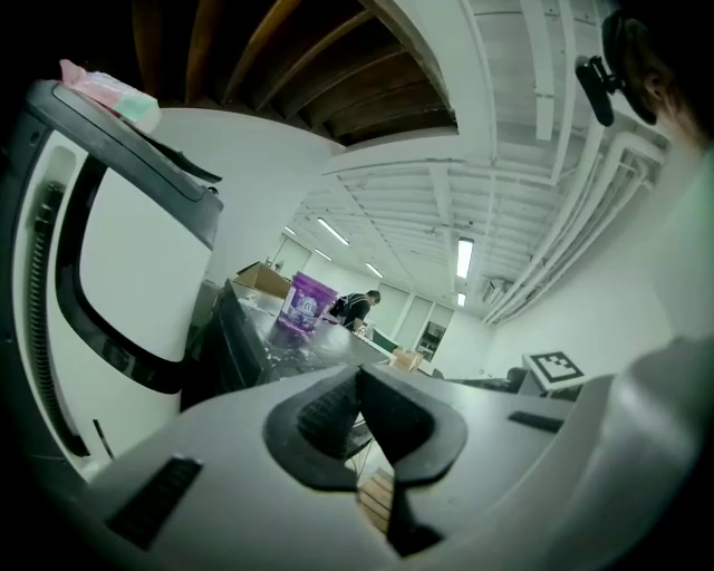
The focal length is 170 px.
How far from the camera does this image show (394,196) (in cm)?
232.0

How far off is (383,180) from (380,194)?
32.4 centimetres

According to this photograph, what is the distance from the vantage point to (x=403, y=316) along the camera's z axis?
475.1cm

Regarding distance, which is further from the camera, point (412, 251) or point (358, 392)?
point (412, 251)

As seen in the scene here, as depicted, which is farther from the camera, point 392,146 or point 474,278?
point 474,278

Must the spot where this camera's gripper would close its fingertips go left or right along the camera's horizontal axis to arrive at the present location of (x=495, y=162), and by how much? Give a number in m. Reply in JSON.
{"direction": "right", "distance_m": 1.023}

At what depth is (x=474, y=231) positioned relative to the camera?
1.942 meters

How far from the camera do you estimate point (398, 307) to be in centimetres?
491.6

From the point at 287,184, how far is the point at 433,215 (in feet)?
6.530

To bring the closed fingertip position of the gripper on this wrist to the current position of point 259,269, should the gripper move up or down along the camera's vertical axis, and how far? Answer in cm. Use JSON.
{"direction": "up", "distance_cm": 15.4}

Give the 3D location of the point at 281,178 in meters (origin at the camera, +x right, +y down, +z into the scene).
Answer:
(-0.728, -0.998, 1.368)

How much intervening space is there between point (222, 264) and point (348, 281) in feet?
14.056

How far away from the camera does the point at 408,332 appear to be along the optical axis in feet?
15.167

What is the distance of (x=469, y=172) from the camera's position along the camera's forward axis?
52.29 inches

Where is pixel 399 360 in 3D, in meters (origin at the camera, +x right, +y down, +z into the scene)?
(1.145, 2.129, 4.331)

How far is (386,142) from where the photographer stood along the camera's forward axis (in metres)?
1.281

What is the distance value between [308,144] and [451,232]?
2.090 meters

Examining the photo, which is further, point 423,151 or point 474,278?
point 474,278

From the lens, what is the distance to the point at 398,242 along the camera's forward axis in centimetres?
362.7

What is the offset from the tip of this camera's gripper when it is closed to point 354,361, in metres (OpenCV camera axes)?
(-0.020, 0.180, 0.364)

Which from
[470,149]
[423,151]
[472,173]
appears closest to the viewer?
[470,149]

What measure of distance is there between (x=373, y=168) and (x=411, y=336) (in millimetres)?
4223

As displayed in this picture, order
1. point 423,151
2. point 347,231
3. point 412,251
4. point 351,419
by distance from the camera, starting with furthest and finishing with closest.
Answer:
point 347,231 → point 412,251 → point 423,151 → point 351,419

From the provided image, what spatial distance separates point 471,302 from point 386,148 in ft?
13.522

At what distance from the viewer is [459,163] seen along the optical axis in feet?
3.527

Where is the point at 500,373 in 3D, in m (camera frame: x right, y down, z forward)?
(2.827, 1.784, 2.529)

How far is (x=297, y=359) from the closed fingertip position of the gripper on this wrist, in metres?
0.270
